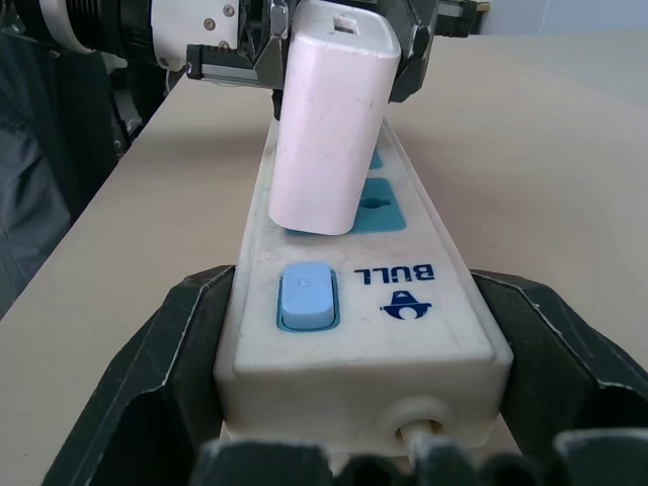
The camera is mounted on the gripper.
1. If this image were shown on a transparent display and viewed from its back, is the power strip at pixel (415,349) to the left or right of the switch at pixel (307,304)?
left
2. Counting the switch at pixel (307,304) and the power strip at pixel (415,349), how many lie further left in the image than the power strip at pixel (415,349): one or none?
one
